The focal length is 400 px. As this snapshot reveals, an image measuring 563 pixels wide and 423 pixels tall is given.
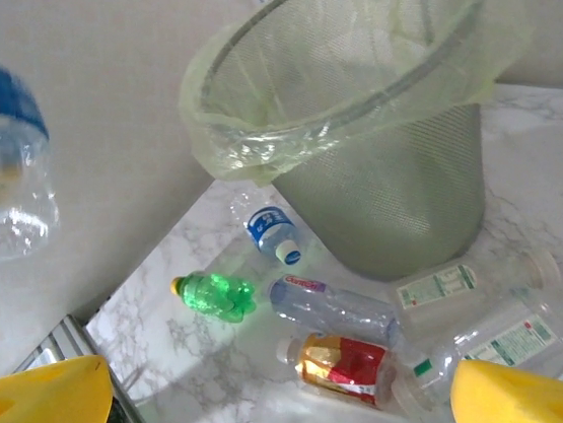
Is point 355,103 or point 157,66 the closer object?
point 355,103

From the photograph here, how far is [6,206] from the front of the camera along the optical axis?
0.758 ft

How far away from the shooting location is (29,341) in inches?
28.38

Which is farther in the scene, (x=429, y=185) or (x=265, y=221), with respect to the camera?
(x=265, y=221)

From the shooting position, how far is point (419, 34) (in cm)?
44.2

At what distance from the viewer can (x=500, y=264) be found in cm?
43.6

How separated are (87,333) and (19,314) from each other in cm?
12.3

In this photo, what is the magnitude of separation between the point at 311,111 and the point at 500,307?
321mm

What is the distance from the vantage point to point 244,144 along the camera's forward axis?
1.017 ft

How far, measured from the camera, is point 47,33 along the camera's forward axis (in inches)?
23.66

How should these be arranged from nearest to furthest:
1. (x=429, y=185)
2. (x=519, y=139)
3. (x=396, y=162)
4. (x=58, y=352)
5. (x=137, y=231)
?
(x=396, y=162) → (x=429, y=185) → (x=519, y=139) → (x=58, y=352) → (x=137, y=231)

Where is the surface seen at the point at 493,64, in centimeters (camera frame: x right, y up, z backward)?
(16.2, 11.2, -30.7)

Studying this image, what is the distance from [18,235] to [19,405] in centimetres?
20.3

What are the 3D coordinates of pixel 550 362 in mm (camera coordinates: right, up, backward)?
(229, -129, -334)

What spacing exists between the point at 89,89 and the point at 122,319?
1.284 feet

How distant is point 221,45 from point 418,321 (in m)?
0.36

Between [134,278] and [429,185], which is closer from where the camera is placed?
[429,185]

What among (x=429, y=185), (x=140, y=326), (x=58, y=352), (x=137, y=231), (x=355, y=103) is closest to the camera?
(x=355, y=103)

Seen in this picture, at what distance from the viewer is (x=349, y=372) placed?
1.291 feet

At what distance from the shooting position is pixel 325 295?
1.544 feet

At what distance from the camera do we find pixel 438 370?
368 mm

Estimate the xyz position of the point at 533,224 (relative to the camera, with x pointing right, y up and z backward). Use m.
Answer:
(0.291, -0.015, -0.459)

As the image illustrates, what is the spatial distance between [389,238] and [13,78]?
1.132 feet
